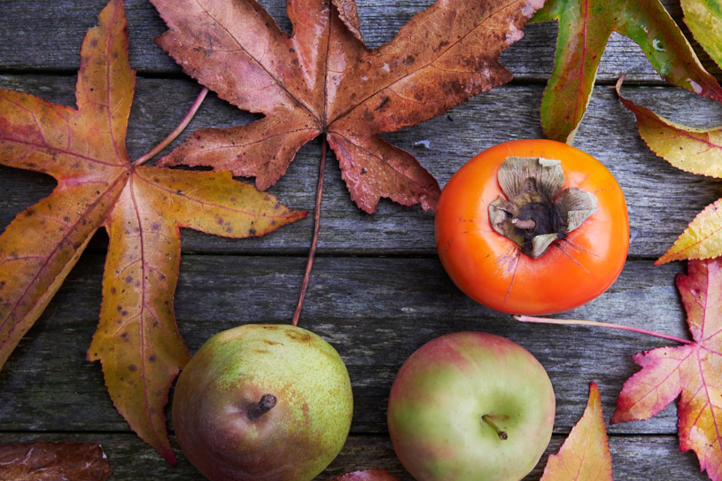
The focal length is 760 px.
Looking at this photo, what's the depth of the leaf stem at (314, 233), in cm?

30.5 cm

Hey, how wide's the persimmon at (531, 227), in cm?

6.8 cm

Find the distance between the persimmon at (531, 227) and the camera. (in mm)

266 mm

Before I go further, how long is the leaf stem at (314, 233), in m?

0.077 m

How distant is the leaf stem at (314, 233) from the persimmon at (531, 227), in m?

0.093 m

